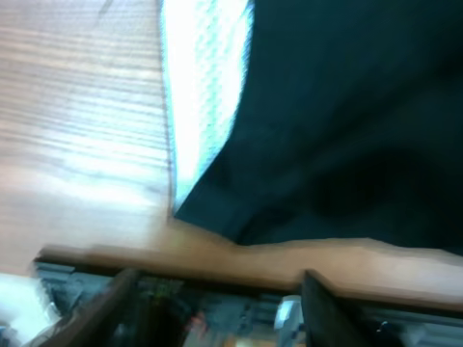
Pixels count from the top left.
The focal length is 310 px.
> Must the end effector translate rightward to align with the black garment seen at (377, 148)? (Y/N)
Y
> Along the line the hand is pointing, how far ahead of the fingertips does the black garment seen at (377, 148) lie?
153 mm
